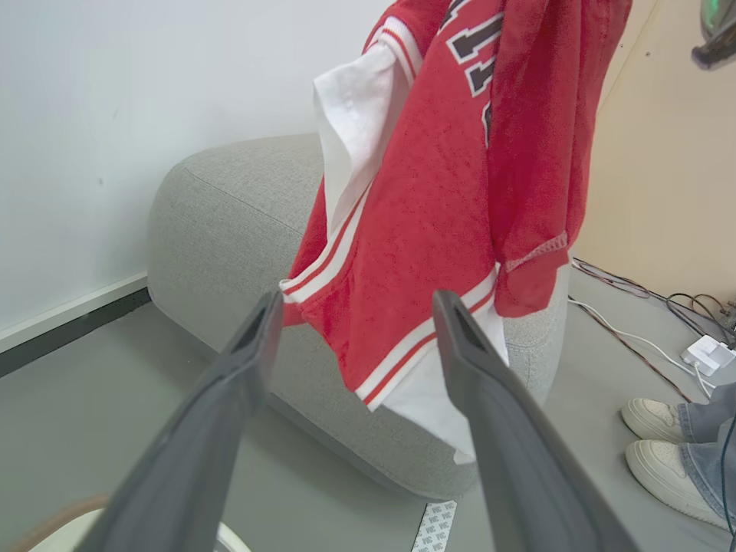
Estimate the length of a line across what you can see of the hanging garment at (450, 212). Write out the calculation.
Real size ≈ 13.6 cm
Edge pixels: (320, 185), (576, 239)
Size in the image = √((576 − 320)² + (239 − 185)²) = 262 px
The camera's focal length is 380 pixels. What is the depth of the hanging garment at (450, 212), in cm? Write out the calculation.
Depth = focal length × real size / size in the image = 380 × 13.6 / 262 = 19.7 cm
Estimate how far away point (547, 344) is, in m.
0.388
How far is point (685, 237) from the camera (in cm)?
118.8
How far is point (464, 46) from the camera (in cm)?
16.5
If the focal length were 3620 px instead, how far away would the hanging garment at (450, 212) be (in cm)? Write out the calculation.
Depth = focal length × real size / size in the image = 3620 × 13.6 / 262 = 187.9 cm
